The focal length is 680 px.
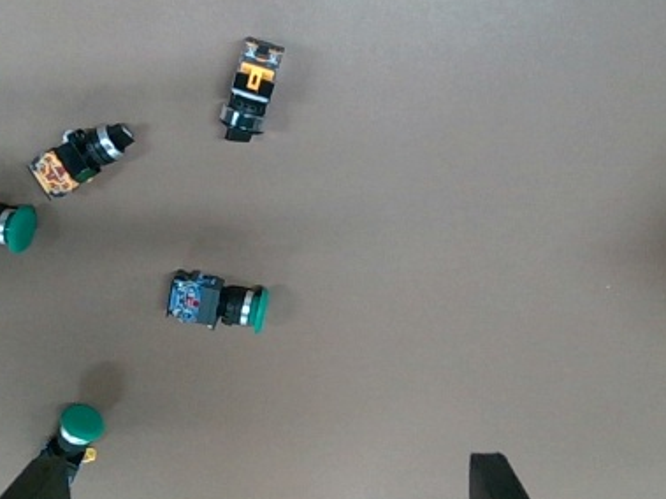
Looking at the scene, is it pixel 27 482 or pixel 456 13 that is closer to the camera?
pixel 27 482

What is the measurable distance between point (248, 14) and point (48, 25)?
151 mm

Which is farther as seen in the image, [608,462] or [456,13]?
[608,462]

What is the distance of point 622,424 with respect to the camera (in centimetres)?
63.3

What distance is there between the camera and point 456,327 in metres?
0.594

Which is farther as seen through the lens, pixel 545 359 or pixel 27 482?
pixel 545 359

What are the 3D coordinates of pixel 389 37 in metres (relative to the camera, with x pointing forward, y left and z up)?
(0.511, -0.043, 0.161)

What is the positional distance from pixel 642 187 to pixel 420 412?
0.270 metres

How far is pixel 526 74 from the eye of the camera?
1.721 feet

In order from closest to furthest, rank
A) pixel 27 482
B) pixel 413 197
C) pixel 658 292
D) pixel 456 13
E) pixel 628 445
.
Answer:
pixel 27 482, pixel 456 13, pixel 413 197, pixel 658 292, pixel 628 445

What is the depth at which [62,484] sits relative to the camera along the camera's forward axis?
0.481ft

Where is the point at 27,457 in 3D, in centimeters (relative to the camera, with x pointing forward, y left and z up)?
(61.9, 27.9, -19.0)

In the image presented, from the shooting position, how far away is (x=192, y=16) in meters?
0.499

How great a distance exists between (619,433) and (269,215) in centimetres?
38.0

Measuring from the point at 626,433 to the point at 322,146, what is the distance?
0.387 metres

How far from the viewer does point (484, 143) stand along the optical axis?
54.1 cm

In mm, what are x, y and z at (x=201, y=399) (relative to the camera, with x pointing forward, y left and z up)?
(607, 117, -133)

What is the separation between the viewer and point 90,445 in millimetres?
618

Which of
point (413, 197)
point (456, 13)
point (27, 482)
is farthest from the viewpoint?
point (413, 197)

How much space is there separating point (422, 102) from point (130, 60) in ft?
0.743

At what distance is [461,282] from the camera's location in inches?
22.81

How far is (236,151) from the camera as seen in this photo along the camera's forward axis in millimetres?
535

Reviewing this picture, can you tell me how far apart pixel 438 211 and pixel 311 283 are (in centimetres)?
12.1
